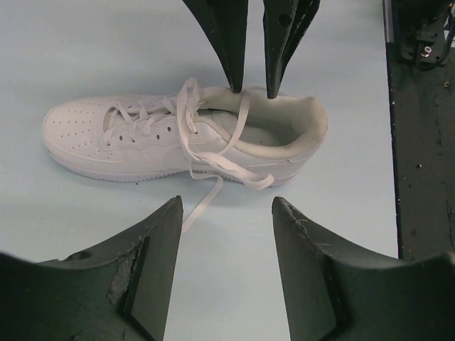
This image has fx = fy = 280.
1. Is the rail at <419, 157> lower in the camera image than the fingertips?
no
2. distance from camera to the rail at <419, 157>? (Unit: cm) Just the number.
35.3
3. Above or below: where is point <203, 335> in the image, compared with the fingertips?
below
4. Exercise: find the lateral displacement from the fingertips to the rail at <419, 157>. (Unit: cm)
24.6 to the right
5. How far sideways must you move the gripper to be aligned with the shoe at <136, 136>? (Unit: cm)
8.1 to the left
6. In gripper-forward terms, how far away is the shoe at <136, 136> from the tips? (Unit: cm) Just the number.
10.1
